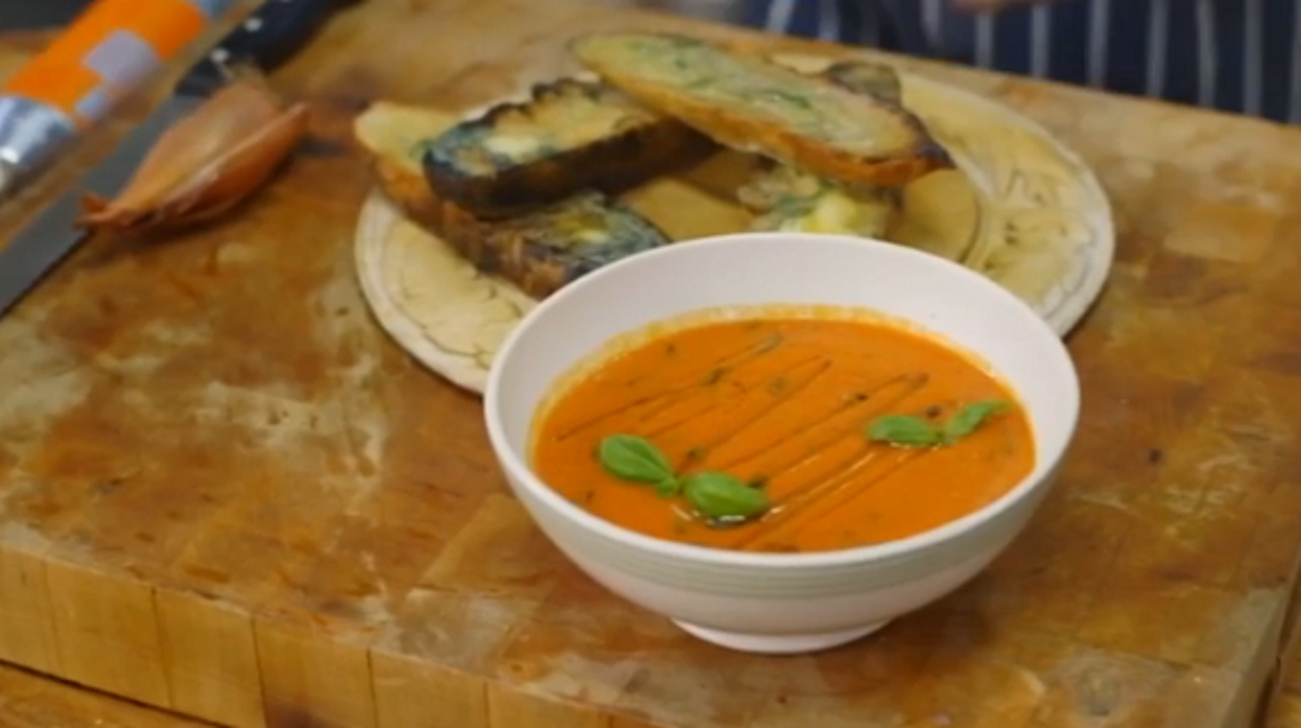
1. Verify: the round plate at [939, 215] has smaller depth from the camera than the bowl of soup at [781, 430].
nope
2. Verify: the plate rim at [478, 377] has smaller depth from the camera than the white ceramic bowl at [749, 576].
nope
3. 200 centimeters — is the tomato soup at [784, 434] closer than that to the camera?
yep
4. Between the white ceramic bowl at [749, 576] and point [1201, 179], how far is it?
395 millimeters
